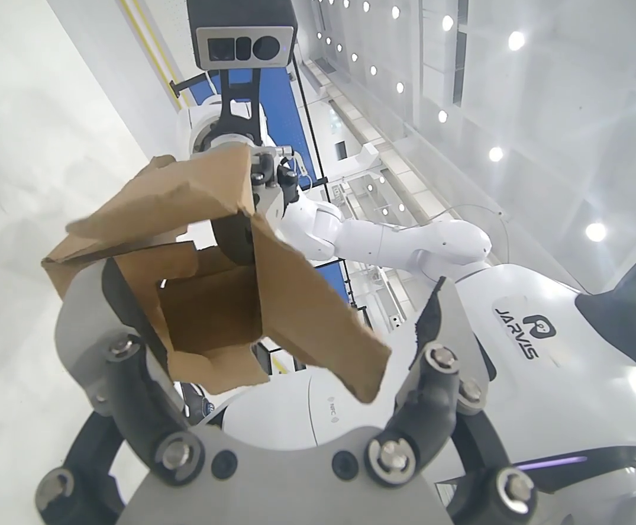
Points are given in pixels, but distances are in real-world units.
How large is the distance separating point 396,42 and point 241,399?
6240 mm

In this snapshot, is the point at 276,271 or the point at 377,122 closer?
the point at 276,271

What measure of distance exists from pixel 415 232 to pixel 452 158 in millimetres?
5222

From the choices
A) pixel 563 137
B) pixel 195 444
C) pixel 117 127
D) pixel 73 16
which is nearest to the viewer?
pixel 195 444

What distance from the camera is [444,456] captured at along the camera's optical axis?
1.245 ft

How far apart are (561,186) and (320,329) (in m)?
4.638

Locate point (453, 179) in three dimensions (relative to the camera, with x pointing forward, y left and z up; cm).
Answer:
(502.7, -230.7, 142.3)

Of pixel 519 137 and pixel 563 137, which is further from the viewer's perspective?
pixel 519 137

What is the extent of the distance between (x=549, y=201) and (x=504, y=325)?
14.607 feet

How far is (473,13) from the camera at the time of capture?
357.1cm

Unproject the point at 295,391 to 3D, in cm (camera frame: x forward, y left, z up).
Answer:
(50.0, 4.0, -23.0)

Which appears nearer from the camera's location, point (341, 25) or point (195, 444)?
point (195, 444)

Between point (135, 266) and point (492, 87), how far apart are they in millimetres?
5000

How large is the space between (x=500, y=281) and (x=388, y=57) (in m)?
6.331

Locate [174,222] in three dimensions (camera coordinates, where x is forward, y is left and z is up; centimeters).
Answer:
(9.4, 4.9, 1.4)

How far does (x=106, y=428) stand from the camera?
0.066 meters

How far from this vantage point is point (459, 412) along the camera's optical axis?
0.078 m

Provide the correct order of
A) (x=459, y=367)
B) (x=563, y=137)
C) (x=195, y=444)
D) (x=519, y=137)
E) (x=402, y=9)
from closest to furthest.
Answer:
(x=195, y=444) < (x=459, y=367) < (x=563, y=137) < (x=519, y=137) < (x=402, y=9)

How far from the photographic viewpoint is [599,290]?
3.632 m

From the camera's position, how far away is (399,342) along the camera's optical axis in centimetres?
47.0

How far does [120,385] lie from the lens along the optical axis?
6.2 cm

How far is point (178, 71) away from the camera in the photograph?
2.424 meters

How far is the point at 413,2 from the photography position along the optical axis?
13.863ft
